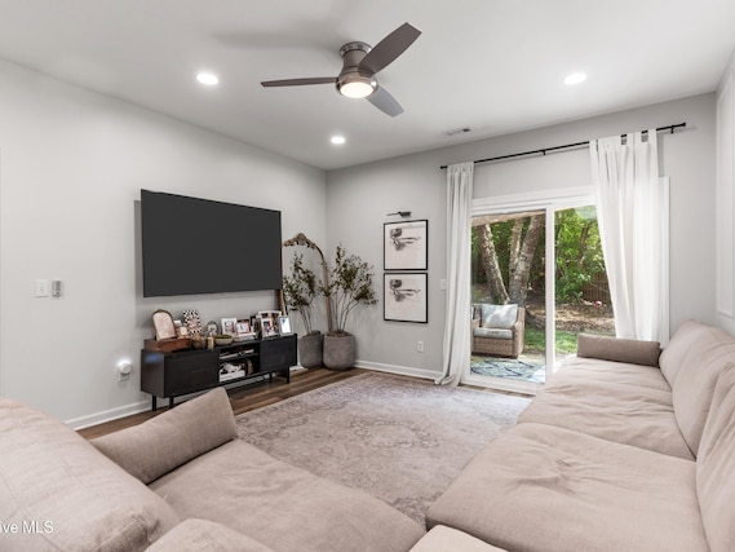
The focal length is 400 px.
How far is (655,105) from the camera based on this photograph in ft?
12.0

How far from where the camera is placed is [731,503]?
1.04 m

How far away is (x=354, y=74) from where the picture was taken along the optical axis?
2524 millimetres

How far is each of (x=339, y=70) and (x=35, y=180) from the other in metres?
2.39

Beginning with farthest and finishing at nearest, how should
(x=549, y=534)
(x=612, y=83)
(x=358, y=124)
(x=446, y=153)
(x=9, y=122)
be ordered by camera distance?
(x=446, y=153)
(x=358, y=124)
(x=612, y=83)
(x=9, y=122)
(x=549, y=534)

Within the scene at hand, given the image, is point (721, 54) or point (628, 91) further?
point (628, 91)

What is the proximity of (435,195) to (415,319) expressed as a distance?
59.6 inches

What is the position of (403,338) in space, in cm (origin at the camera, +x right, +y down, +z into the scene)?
(44, 77, 508)

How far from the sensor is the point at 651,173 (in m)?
3.60

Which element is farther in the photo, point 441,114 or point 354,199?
point 354,199

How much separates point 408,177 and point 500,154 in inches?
43.6

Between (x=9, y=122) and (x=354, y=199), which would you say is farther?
(x=354, y=199)

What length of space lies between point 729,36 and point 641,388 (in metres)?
2.29

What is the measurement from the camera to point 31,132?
287 cm

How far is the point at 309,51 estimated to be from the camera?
271 cm

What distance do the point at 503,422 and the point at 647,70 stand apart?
2888 mm

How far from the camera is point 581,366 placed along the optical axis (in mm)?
3210

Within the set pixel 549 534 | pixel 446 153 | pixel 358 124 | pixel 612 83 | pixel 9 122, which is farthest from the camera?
pixel 446 153

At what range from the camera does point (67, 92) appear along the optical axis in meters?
3.06

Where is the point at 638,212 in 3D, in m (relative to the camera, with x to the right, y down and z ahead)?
(2.36, -0.55, 3.63)

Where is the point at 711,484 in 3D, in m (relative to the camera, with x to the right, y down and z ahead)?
(1.02, 0.62, 1.25)

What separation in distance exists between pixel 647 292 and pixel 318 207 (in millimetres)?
3836

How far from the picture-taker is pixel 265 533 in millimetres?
1123
